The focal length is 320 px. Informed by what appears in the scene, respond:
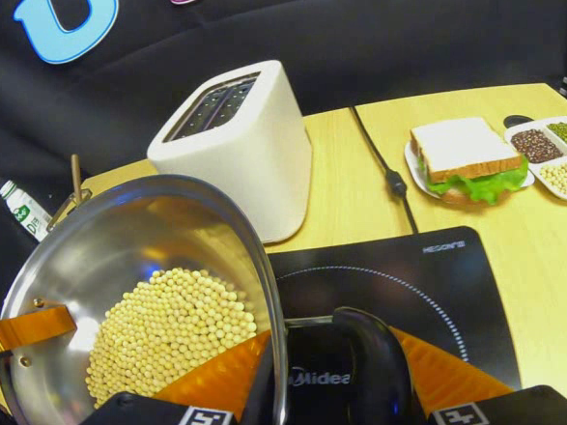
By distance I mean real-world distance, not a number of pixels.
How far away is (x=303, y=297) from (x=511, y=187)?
0.232 metres

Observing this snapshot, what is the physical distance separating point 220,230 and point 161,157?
0.494 feet

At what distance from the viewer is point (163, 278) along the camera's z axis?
0.221 metres

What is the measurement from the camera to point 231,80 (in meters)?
0.366

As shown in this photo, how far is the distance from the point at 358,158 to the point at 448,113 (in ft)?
0.580

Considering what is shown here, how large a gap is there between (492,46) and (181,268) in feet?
2.520

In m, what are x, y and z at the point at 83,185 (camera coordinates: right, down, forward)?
(-0.564, -0.075, 0.736)

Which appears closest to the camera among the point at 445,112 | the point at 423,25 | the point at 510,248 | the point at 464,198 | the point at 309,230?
the point at 510,248

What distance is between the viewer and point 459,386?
0.072 meters

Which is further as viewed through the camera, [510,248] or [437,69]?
[437,69]

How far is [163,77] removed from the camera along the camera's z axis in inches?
24.25

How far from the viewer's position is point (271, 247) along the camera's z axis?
1.187 ft

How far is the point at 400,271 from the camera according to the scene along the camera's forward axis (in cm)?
22.0

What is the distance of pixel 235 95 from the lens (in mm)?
322

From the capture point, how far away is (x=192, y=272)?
21.3cm

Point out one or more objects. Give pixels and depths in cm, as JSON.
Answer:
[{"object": "sandwich plate", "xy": [467, 158], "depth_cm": 27.1}, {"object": "induction cooktop", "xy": [423, 278], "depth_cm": 20.7}, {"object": "white toaster", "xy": [236, 142], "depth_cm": 26.2}]

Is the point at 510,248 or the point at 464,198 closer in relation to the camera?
the point at 510,248

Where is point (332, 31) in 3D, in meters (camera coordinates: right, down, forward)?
(0.086, -0.414, 0.524)
